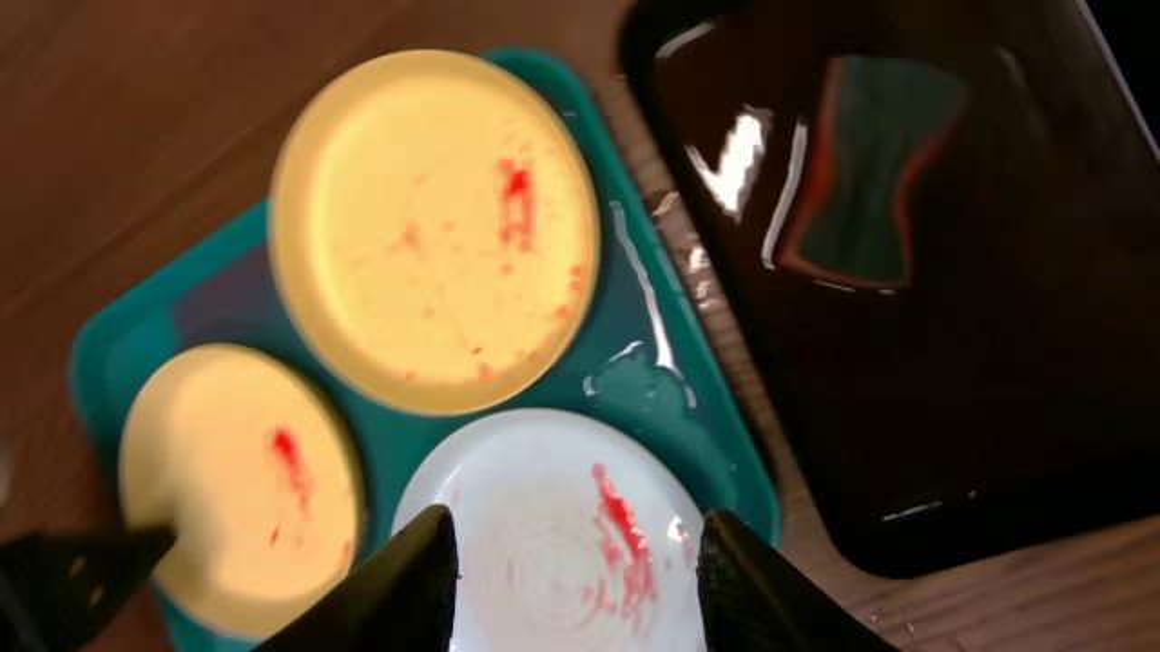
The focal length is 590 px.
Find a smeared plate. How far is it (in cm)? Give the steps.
Location: (437, 218)
Edges: (434, 51), (434, 413)
Apparent span = 413 − 51 = 362 px
Real span ≈ 19.1 cm
Distance from the camera = focal length × real span ÷ apparent span = 590 × 19.1 ÷ 362 = 31.1 cm
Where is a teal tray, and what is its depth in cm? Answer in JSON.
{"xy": [635, 377], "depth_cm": 30.6}
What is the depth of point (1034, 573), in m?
0.260
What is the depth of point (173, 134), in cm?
38.7
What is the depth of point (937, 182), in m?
0.258
